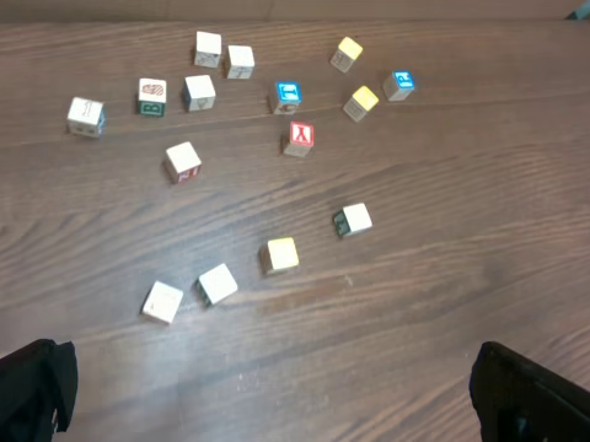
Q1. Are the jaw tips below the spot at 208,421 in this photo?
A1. No.

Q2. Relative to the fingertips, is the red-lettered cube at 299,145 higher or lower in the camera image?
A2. The red-lettered cube at 299,145 is higher in the camera image.

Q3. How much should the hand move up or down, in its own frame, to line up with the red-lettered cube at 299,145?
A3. Go 5.9 centimeters down.

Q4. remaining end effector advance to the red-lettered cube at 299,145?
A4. I'd say 41.3 centimeters.

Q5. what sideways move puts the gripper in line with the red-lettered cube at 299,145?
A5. I'd say 5.0 centimeters right.

